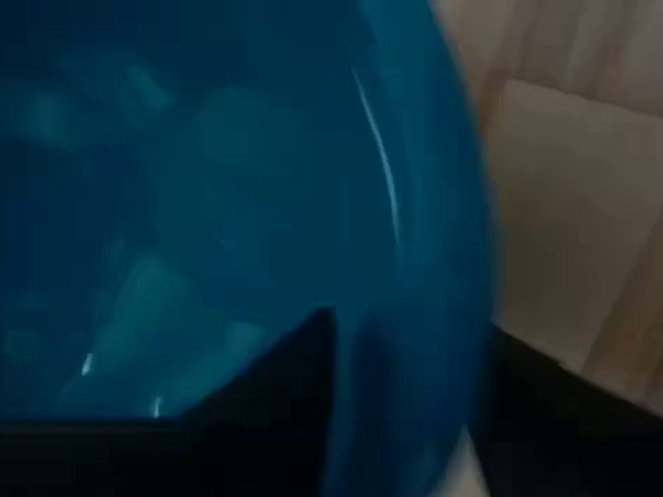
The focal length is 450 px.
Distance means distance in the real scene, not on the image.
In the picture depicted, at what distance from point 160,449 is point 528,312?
10.2 cm

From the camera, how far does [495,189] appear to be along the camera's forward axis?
0.11 metres

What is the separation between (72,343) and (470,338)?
14.6 centimetres

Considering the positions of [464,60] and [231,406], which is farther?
[464,60]

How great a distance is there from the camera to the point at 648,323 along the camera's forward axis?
0.10 m

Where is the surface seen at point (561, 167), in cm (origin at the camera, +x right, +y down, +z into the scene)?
(5.5, -1.9, 10.4)

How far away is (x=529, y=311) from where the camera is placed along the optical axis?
11.3 centimetres

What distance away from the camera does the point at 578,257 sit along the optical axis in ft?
0.35

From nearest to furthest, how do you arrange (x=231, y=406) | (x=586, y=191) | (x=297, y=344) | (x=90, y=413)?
(x=231, y=406) → (x=297, y=344) → (x=586, y=191) → (x=90, y=413)

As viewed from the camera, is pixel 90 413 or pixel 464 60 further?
pixel 90 413

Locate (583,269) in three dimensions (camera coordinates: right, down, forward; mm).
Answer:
(62, 5, 105)

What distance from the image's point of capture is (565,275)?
0.11 metres

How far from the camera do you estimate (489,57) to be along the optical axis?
107 mm

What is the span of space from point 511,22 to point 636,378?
0.300ft

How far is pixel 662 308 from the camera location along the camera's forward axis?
0.10 meters

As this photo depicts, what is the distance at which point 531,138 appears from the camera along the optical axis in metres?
0.11

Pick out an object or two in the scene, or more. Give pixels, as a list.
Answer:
- blue bowl [165,207]

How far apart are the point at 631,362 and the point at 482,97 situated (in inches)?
2.96
